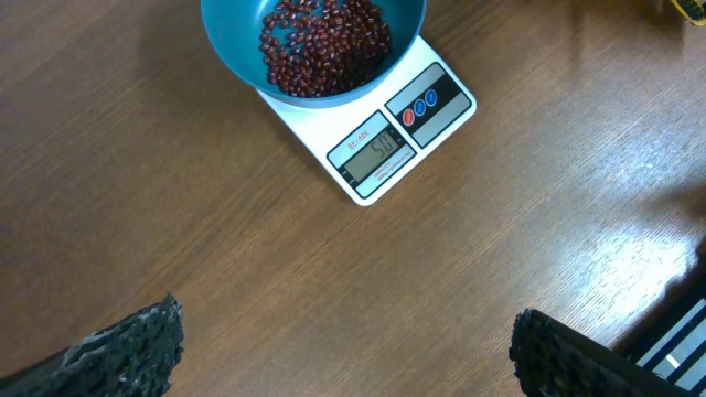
What is the true 3D distance from the spot at pixel (396, 30) to the spot at pixel (525, 99)? (Unit: centimeters) Just the number.

15.2

Range to the spot at pixel (396, 30)? (Unit: centimeters) Just the number.

31.1

What distance is the spot at pixel (404, 369) from the camera at? (Unit: centimeters) Just the number.

33.0

